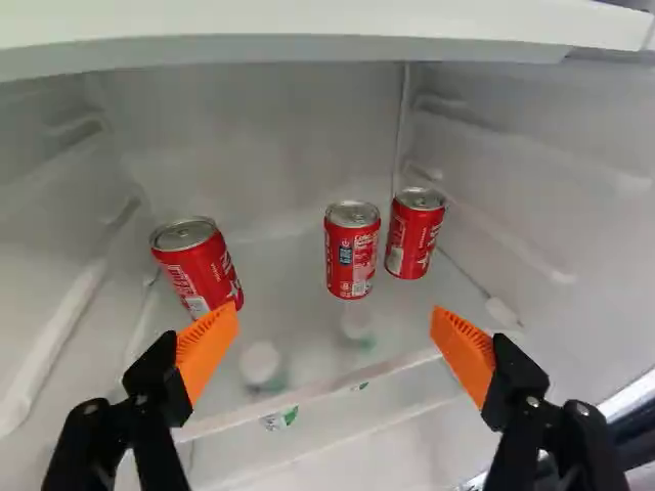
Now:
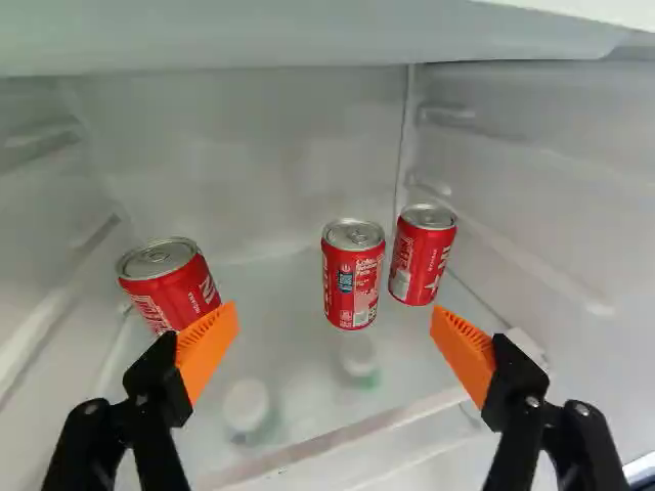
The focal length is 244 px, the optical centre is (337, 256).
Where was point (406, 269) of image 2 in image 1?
[400, 246]
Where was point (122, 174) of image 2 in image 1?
[140, 160]
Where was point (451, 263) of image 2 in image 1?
[440, 240]
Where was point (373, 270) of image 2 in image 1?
[369, 245]
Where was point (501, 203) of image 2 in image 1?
[485, 186]
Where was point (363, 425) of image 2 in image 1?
[360, 373]
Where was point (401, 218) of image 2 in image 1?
[395, 200]
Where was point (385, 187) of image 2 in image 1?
[382, 173]
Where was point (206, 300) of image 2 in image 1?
[225, 271]
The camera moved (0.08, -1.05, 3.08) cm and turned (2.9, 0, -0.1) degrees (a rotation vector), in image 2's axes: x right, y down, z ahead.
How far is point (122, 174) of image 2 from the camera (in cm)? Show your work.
Match in image 1: (140, 160)
Lens distortion: small
Without the rotation = (140, 160) rotated by (-2.9, 0, 0.1) degrees = (144, 174)
Shift in x = 144 − 122 = 22 px
Pixels from centre = 144 − 337 = -193 px
Depth = (focal length × move right − pixels from centre × move ahead) / shift = (244 × 0.08 − (-193) × 3.08) / 22 = (19.52 − (-594.44)) / 22 = 613.96 / 22 = 27.9 cm
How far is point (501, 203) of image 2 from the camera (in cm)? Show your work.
Match in image 1: (485, 186)
Lens distortion: small
Without the rotation = (485, 186) rotated by (-2.9, 0, 0.1) degrees = (483, 199)
Shift in x = 483 − 501 = -18 px
Pixels from centre = 483 − 337 = 146 px
Depth = (focal length × move right − pixels from centre × move ahead) / shift = (244 × 0.08 − 146 × 3.08) / (-18) = (19.52 − 449.68) / (-18) = -430.16 / (-18) = 23.9 cm
